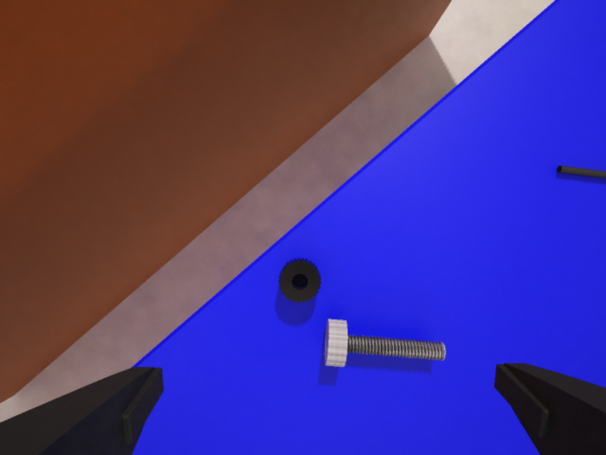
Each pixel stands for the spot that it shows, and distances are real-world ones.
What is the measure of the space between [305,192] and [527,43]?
95.2cm

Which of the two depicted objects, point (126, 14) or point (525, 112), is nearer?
point (525, 112)

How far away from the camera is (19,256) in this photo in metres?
0.437

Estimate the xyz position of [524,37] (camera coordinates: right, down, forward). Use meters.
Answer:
(0.127, -0.109, 0.200)

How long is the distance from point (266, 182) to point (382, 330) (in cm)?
98.1

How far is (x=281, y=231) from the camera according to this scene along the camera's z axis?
45.06 inches

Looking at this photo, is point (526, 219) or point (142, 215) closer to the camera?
point (526, 219)

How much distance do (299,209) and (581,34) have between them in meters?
0.962

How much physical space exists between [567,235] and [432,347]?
103mm

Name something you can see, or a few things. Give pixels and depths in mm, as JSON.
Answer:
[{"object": "bolt", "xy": [374, 345], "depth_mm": 185}, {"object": "gear", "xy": [299, 289], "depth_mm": 183}]

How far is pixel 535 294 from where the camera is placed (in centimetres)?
20.0

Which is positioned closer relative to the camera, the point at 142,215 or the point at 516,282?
the point at 516,282

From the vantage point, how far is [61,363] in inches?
45.17

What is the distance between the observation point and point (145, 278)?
110.1 cm

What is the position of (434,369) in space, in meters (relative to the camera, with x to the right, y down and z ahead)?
(0.076, 0.082, 0.200)

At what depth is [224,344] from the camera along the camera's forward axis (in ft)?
0.658

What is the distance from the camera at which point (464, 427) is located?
0.200 metres

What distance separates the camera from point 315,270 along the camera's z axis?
0.182 metres
